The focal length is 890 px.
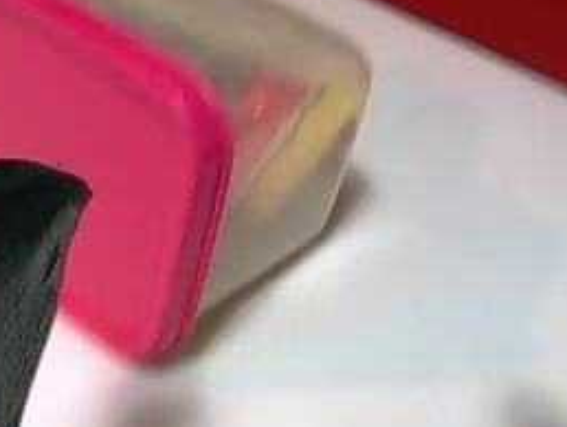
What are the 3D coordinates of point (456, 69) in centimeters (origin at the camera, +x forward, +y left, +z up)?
(34.2, -6.7, 5.6)

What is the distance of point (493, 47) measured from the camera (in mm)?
350

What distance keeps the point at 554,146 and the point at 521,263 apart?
80 millimetres

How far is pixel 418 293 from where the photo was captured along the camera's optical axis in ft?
0.741

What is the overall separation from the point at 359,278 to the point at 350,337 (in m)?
0.022

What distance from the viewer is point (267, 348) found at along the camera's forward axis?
0.658 ft

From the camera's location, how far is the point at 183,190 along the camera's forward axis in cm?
15.4

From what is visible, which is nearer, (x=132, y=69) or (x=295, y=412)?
(x=132, y=69)

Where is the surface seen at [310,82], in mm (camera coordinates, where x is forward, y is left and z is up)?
(194, -6, 29)

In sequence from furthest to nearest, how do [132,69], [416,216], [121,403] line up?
[416,216] > [121,403] > [132,69]

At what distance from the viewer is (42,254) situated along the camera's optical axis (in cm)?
9.1

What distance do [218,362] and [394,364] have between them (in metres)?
0.040

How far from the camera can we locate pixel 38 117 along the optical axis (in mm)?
170

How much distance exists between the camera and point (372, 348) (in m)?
0.207

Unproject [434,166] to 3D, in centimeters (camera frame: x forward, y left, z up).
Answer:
(28.0, -4.7, 1.5)

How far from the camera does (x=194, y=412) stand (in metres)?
0.183

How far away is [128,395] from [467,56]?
22.2cm

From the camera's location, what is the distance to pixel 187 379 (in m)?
0.189

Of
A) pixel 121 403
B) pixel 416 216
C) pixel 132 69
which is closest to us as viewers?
pixel 132 69

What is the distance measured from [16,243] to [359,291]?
5.78 inches

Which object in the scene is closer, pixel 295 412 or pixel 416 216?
pixel 295 412

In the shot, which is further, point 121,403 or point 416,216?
point 416,216

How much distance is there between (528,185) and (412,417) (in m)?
0.115
